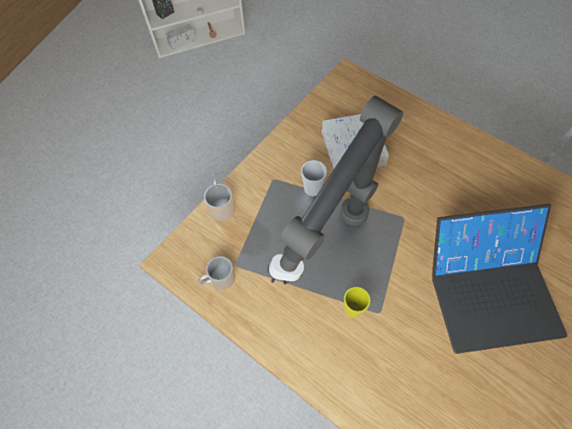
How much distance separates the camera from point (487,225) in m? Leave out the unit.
1.25
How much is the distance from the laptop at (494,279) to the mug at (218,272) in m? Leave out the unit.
0.86
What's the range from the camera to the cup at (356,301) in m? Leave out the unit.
1.29
